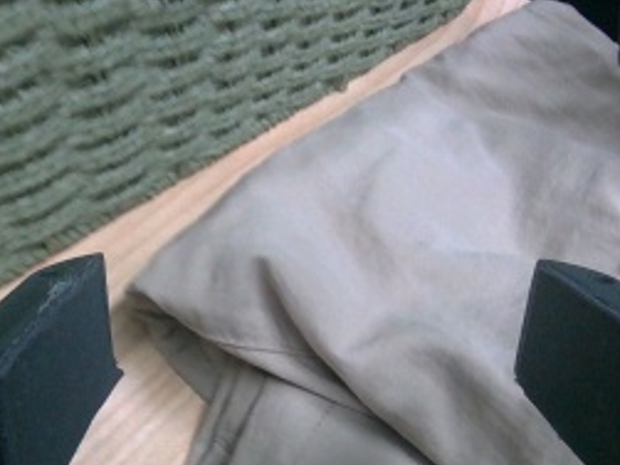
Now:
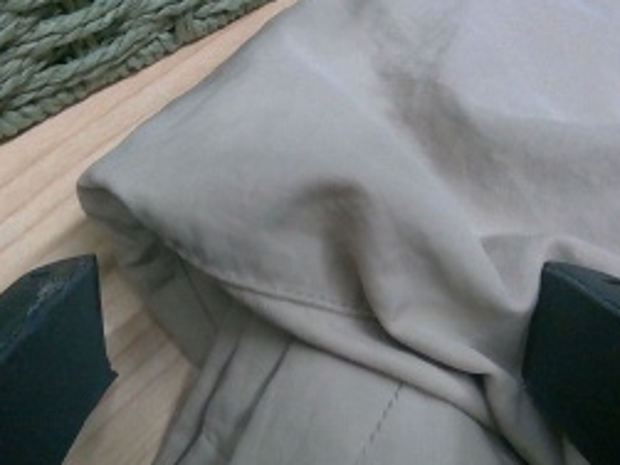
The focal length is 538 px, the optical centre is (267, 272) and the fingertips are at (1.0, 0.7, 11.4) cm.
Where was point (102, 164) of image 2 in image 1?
[140, 278]
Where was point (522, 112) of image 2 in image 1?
[414, 235]
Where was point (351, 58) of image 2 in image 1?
[302, 200]
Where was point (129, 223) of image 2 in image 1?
[158, 313]
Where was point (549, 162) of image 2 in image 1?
[430, 267]
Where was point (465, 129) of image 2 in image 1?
[377, 245]
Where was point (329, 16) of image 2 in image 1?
[285, 166]
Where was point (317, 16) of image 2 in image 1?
[277, 167]
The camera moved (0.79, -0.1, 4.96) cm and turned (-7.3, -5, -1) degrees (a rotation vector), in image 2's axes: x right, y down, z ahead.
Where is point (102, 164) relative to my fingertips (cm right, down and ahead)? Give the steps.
In image 1: (140, 278)
Lens distortion: small
With the camera's turn undone = (140, 278) rotated by (7.3, 5, 1) degrees = (189, 208)
Parallax in x = 189 - 102 = 87 px
Pixels from centre = 189 - 267 = -78 px
Depth = (focal length × move right - pixels from centre × move ahead) / parallax = (538 × 0.79 - (-78) × 4.96) / 87 = (425.02 - (-386.88)) / 87 = 811.9 / 87 = 9.3 cm
Right of the camera = (x - centre x) × depth / focal length = (102 - 267) × 9.3 / 538 = -2.9 cm
Down from the camera = (y - centre y) × depth / focal length = (164 - 272) × 9.3 / 538 = -1.9 cm
Offset = (right, down, depth) - fingertips = (-2.9, -1.9, 9.3) - (1.0, 0.7, 11.4) = (-3.9, -2.6, -2.1) cm
If I closed now, would that point be between the fingertips? no
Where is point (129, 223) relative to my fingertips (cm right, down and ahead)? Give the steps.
In image 1: (158, 313)
Lens distortion: small
With the camera's turn undone = (158, 313) rotated by (7.3, 5, 1) degrees = (206, 243)
Parallax in x = 206 - 129 = 77 px
Pixels from centre = 206 - 267 = -61 px
Depth = (focal length × move right - pixels from centre × move ahead) / parallax = (538 × 0.79 - (-61) × 4.96) / 77 = (425.02 - (-302.56)) / 77 = 727.58 / 77 = 9.4 cm
Right of the camera = (x - centre x) × depth / focal length = (129 - 267) × 9.4 / 538 = -2.4 cm
Down from the camera = (y - centre y) × depth / focal length = (223 - 272) × 9.4 / 538 = -0.9 cm
Offset = (right, down, depth) - fingertips = (-2.4, -0.9, 9.4) - (1.0, 0.7, 11.4) = (-3.4, -1.6, -2.0) cm
If I closed now, would that point be between the fingertips? no
